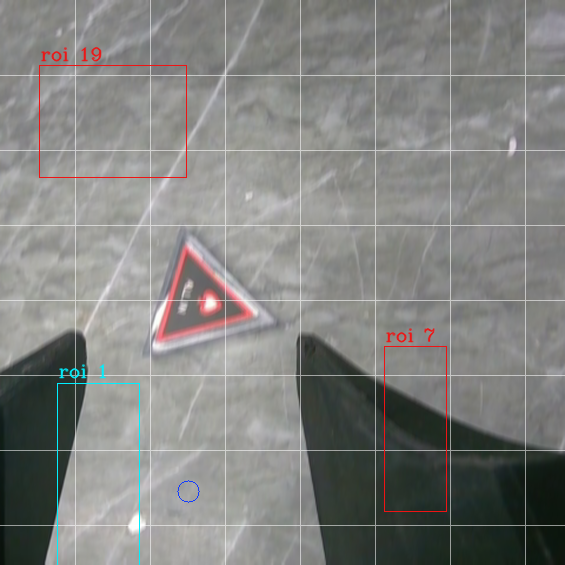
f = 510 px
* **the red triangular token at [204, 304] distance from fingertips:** 4.7 inches
